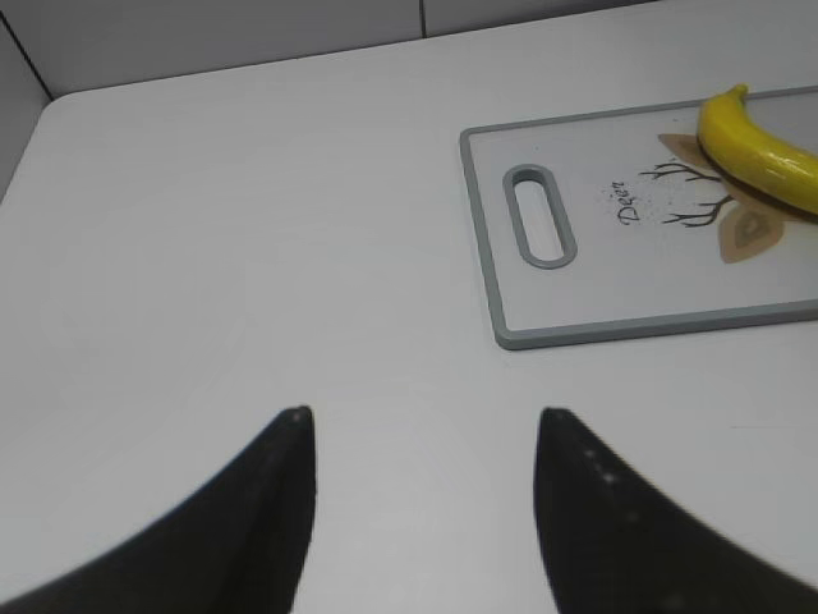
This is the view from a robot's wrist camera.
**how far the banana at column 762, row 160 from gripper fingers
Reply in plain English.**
From the fingertips, the distance to the banana at column 762, row 160 comes to 41.9 centimeters.

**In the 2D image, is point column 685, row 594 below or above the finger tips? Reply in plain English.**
Point column 685, row 594 appears below the finger tips in the 2D image.

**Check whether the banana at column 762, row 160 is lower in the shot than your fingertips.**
No.

